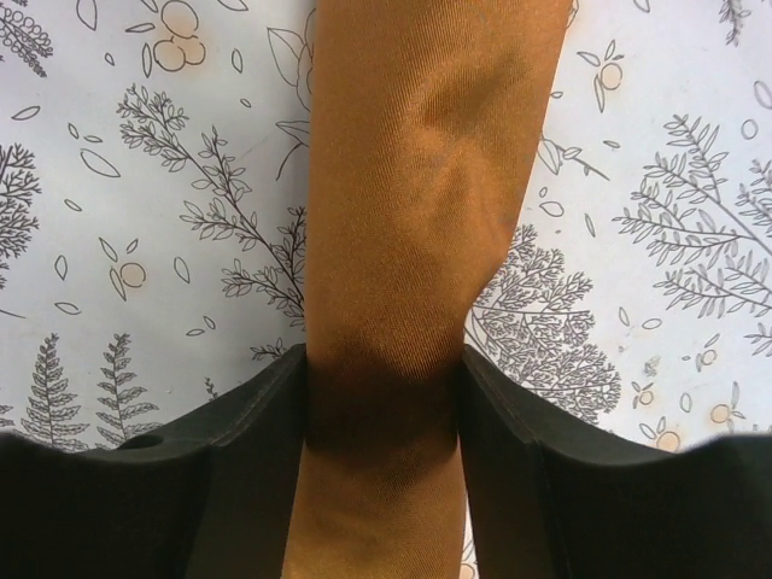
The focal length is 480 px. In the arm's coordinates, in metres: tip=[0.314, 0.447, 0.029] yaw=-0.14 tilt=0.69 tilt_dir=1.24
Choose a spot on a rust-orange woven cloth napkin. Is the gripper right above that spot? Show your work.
Rust-orange woven cloth napkin: pixel (432, 87)
Spot straight below the gripper: (382, 355)
Error right in the picture ≈ 0.008 m
Error up in the picture ≈ 0.074 m
Picture right, in the arm's axes = (cos(yaw), sin(yaw)) = (cos(-0.14), sin(-0.14)) = (0.990, -0.140)
Picture up, in the arm's axes = (-sin(yaw), cos(yaw)) = (0.140, 0.990)
Move = error right × picture right + error up × picture up = 0.008 × (0.990, -0.140) + 0.074 × (0.140, 0.990) = (0.018, 0.072) m
Goal = tip + move = (0.314, 0.447) + (0.018, 0.072) = (0.332, 0.519) m
Length of the move = √(0.018² + 0.072²) = 0.074 m
Lined up (within 0.02 m)? 0.074 ≥ 0.02, so no
